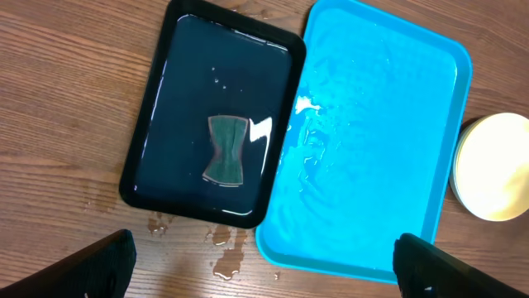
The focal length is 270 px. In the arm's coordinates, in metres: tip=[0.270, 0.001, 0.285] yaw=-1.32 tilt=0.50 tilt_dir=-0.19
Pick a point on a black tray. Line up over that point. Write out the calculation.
Black tray: pixel (201, 164)
Spot straight below the gripper: (218, 172)
Gap right in the picture ≈ -0.023 m
Gap up in the picture ≈ 0.010 m
Picture right, in the arm's axes = (cos(yaw), sin(yaw)) = (cos(-1.32), sin(-1.32)) = (0.248, -0.969)
Picture up, in the arm's axes = (-sin(yaw), cos(yaw)) = (0.969, 0.248)
Move = gap right × picture right + gap up × picture up = -0.023 × (0.248, -0.969) + 0.010 × (0.969, 0.248) = (0.004, 0.025) m
Goal = tip + move = (0.270, 0.001) + (0.004, 0.025) = (0.274, 0.026) m
Distance to move = √(0.004² + 0.025²) = 0.025 m
Lined up to begin with (within 0.02 m)? 0.025 ≥ 0.02, so no
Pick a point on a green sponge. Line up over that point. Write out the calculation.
Green sponge: pixel (228, 127)
Spot straight below the gripper: (218, 172)
Gap right in the picture ≈ 0.012 m
Gap up in the picture ≈ 0.061 m
Picture right, in the arm's axes = (cos(yaw), sin(yaw)) = (cos(-1.32), sin(-1.32)) = (0.248, -0.969)
Picture up, in the arm's axes = (-sin(yaw), cos(yaw)) = (0.969, 0.248)
Move = gap right × picture right + gap up × picture up = 0.012 × (0.248, -0.969) + 0.061 × (0.969, 0.248) = (0.062, 0.003) m
Goal = tip + move = (0.270, 0.001) + (0.062, 0.003) = (0.332, 0.004) m
Distance to move = √(0.062² + 0.003²) = 0.062 m
Lined up to begin with (within 0.02 m)? 0.062 ≥ 0.02, so no
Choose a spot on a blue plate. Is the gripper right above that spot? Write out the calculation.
Blue plate: pixel (377, 115)
Spot straight below the gripper: (218, 172)
Gap right in the picture ≈ 0.251 m
Gap up in the picture ≈ 0.089 m
Picture right, in the arm's axes = (cos(yaw), sin(yaw)) = (cos(-1.32), sin(-1.32)) = (0.248, -0.969)
Picture up, in the arm's axes = (-sin(yaw), cos(yaw)) = (0.969, 0.248)
Move = gap right × picture right + gap up × picture up = 0.251 × (0.248, -0.969) + 0.089 × (0.969, 0.248) = (0.148, -0.221) m
Goal = tip + move = (0.270, 0.001) + (0.148, -0.221) = (0.418, -0.220) m
Distance to move = √(0.148² + (-0.221)²) = 0.266 m
Lined up (within 0.02 m)? 0.266 ≥ 0.02, so no
